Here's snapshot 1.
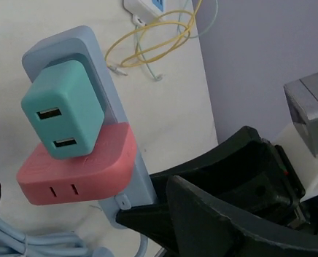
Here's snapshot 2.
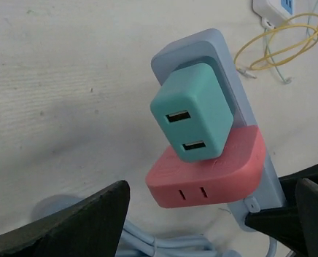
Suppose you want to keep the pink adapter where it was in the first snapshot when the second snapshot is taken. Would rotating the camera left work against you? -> yes
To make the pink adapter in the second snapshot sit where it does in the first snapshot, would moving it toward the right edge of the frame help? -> no
